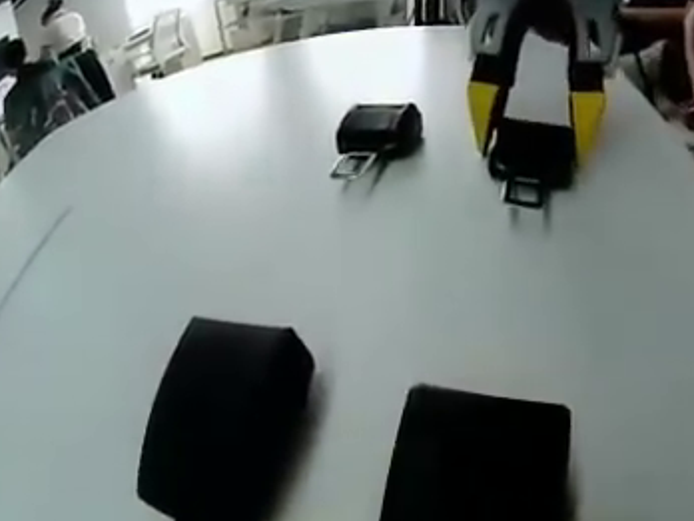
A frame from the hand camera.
Which would the camera see as farther away: the spot at (381, 428) or the spot at (118, 126)?
Answer: the spot at (118, 126)
nearer the camera? the spot at (302, 500) or the spot at (132, 430)
Answer: the spot at (302, 500)
I need the actual distance from the spot at (338, 36) to the spot at (302, 500), not the on-screen one.
Answer: 65.7 cm
How much distance separates the camera from the spot at (130, 406)?
Answer: 16.5 cm
How far off is the spot at (146, 456) from whoever took this picture?
Answer: 12.1 cm
